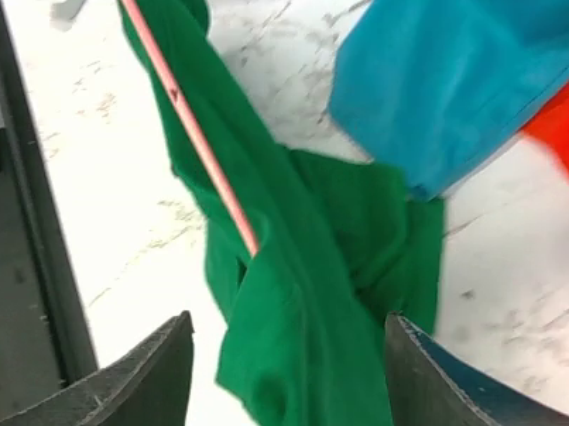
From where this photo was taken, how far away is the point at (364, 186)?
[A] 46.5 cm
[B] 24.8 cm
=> A
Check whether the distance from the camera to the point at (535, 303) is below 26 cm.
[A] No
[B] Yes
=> A
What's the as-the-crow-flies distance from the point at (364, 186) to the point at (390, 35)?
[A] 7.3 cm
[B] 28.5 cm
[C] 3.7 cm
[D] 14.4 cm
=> D
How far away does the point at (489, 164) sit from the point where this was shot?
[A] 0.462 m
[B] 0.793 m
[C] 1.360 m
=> A
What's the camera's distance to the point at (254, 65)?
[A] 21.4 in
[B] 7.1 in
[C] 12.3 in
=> A
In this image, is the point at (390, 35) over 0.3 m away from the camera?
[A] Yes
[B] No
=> A
